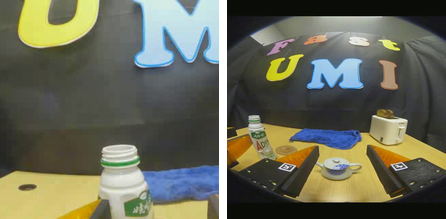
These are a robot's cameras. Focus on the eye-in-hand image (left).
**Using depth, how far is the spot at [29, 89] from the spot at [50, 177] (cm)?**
About 33.2 cm

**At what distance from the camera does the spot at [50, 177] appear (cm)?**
About 64.0 cm

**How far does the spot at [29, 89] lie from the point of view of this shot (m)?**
About 0.706 m

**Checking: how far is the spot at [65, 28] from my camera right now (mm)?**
About 665 mm

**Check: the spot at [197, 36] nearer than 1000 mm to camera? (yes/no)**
Yes

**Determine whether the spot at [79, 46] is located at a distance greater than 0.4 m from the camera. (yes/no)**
Yes

